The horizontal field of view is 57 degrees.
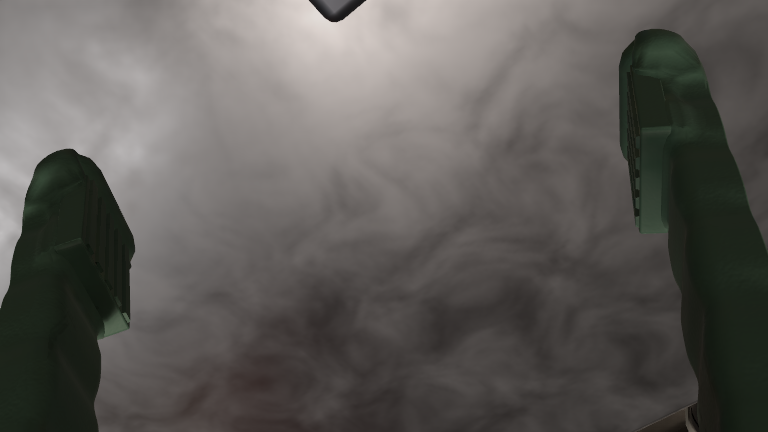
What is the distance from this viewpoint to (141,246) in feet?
1.324

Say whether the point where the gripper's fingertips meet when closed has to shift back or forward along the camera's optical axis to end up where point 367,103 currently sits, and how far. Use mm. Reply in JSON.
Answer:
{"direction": "forward", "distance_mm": 181}

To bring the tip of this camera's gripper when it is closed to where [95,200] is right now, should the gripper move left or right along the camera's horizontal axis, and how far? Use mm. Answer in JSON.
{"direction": "left", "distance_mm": 60}

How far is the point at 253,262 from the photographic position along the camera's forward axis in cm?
41.4

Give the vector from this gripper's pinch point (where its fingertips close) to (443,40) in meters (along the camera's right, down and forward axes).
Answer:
(0.034, -0.067, 0.163)

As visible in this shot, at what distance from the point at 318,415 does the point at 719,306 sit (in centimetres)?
42.9

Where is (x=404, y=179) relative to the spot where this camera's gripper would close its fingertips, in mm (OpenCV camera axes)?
(17, -3, 208)

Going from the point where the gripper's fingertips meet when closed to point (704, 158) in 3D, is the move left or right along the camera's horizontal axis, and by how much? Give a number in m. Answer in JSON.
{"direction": "right", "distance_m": 0.062}

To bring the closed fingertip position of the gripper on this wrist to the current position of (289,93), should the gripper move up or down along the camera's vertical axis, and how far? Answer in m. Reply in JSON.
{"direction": "up", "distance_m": 0.044}

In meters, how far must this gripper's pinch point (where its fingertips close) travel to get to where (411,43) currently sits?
0.177

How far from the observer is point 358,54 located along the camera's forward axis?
34.1 cm

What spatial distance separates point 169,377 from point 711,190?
417mm

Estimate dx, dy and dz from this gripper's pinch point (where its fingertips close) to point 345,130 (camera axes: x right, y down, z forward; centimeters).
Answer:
(-1.4, -2.7, 18.9)

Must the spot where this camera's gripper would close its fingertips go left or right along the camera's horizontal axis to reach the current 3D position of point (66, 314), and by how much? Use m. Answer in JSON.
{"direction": "left", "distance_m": 0.053}

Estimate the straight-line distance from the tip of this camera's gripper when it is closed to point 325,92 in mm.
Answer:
183

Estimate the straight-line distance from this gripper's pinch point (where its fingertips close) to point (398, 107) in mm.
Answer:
187

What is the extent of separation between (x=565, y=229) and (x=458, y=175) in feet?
0.247

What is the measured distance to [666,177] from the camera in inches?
5.36

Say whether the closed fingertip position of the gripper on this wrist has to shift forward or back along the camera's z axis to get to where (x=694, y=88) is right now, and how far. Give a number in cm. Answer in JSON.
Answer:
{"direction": "back", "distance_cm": 3.0}

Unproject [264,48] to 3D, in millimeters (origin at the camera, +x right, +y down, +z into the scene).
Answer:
(-57, -80, 338)
